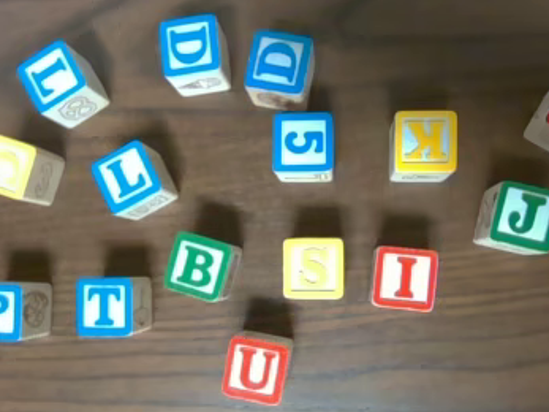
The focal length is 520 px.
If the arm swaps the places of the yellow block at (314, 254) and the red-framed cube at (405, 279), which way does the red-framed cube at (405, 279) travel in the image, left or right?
Left
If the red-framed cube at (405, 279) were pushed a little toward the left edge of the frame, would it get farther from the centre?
No
